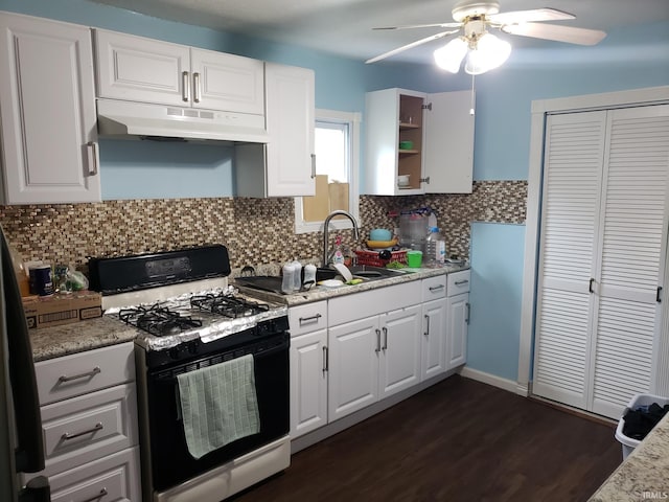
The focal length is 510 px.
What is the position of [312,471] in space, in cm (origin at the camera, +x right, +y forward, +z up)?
(-12, 276, -119)

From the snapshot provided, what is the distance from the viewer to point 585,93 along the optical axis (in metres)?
3.23

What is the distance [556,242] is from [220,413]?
2.47 metres

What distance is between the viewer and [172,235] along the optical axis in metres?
2.83

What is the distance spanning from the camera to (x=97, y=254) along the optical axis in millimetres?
2562

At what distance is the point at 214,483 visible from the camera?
93.4 inches

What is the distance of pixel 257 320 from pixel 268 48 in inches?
70.2

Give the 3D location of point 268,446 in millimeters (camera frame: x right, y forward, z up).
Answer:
(-337, 2594, -991)

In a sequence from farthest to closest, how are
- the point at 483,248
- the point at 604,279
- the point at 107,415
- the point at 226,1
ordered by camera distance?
the point at 483,248, the point at 604,279, the point at 226,1, the point at 107,415

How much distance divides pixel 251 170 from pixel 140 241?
0.74 meters

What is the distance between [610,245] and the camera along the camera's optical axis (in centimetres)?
322

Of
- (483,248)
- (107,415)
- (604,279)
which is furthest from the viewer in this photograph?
(483,248)

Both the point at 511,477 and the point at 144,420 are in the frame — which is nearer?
the point at 144,420

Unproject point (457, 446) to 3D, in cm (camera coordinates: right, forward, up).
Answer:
(73, 301, -115)

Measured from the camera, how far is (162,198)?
2795 mm

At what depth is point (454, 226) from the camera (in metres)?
4.02

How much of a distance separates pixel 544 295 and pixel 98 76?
3.04 meters

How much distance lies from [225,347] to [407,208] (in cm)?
238

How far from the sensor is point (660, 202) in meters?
3.00

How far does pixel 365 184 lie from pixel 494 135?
1.01 metres

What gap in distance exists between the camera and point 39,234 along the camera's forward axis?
2373 mm

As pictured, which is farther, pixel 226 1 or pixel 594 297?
pixel 594 297

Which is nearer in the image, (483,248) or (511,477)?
(511,477)
